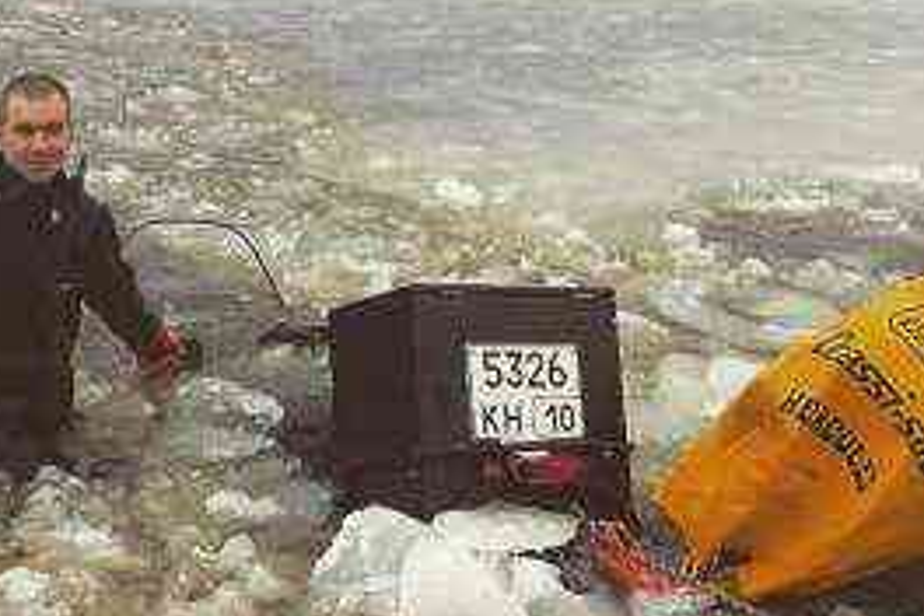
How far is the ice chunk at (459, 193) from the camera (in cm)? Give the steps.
Opposite edges: (435, 186), (484, 203)
Real size ≈ 27.7 cm
Size in pixels = sqrt((484 - 435)^2 + (203 - 186)^2) = 52 px
Focal length ≈ 1570 px
Distance from the camera = focal length * real size / size in pixels = 1570 * 27.7 / 52 = 836.3 cm
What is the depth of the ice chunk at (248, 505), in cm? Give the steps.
Opposite edges: (204, 498), (283, 514)
Real size ≈ 26.2 cm
Size in pixels = sqrt((283 - 204)^2 + (514 - 498)^2) = 81 px
Distance from the camera = focal length * real size / size in pixels = 1570 * 26.2 / 81 = 507.8 cm
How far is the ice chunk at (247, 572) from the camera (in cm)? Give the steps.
Opposite edges: (224, 538), (277, 603)
Real size ≈ 24.9 cm
Size in pixels = sqrt((277 - 224)^2 + (603 - 538)^2) = 84 px
Distance from the camera = focal length * real size / size in pixels = 1570 * 24.9 / 84 = 465.4 cm
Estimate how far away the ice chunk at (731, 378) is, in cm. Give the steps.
Opposite edges: (713, 410), (762, 362)
Real size ≈ 25.8 cm
Size in pixels = sqrt((762 - 713)^2 + (410 - 362)^2) = 69 px
Distance from the camera = focal length * real size / size in pixels = 1570 * 25.8 / 69 = 587.0 cm
